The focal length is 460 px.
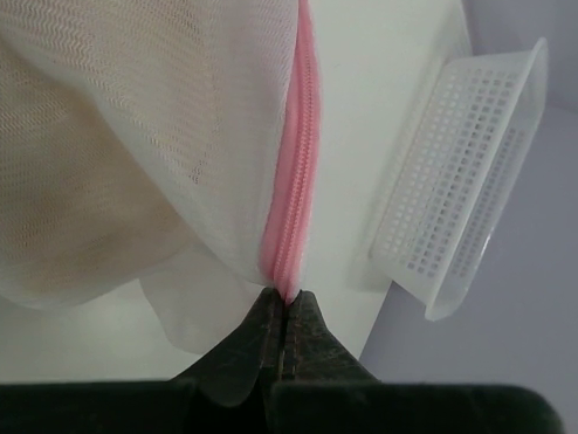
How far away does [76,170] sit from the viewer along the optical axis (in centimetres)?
19.4

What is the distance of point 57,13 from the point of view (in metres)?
0.16

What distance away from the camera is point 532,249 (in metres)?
0.69

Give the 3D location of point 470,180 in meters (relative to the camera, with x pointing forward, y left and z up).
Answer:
(0.507, -0.204, 0.040)

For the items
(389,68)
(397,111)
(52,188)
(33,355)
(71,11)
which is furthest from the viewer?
(397,111)

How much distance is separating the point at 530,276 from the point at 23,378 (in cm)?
68.1

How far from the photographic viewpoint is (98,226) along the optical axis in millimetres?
208

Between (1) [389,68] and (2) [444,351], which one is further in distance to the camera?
(2) [444,351]

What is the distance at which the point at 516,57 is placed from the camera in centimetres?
50.4

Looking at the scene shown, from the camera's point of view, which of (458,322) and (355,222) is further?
(458,322)

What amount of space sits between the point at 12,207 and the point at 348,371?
16.2 centimetres

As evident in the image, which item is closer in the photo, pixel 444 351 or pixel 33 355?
pixel 33 355

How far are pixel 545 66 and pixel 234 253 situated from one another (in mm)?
565

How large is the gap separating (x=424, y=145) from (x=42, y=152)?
46.5 centimetres

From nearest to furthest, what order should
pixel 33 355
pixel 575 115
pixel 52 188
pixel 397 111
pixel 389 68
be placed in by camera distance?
pixel 52 188 → pixel 33 355 → pixel 389 68 → pixel 397 111 → pixel 575 115

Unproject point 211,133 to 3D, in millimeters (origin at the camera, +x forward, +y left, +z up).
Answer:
(174, 29, 31)

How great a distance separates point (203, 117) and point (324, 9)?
20.1cm

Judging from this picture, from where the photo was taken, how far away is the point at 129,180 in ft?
0.67

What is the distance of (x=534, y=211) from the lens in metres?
0.70

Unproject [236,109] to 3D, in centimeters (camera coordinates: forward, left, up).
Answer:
(16.8, 1.9, 3.8)

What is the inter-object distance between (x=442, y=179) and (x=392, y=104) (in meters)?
0.11

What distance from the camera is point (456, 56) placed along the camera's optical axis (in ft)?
1.98

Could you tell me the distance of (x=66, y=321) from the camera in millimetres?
240
